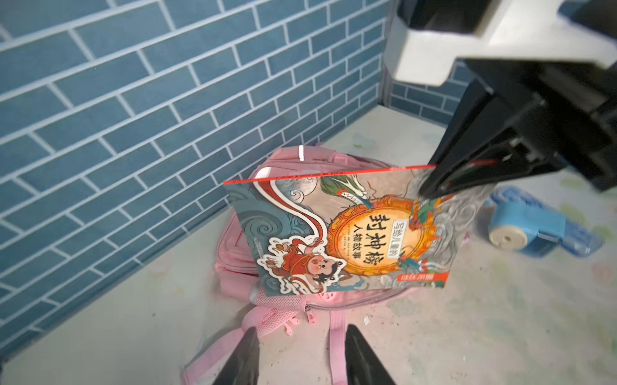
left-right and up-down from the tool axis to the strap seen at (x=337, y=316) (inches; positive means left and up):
[-2.6, -8.9]
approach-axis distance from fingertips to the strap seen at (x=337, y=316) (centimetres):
19.0
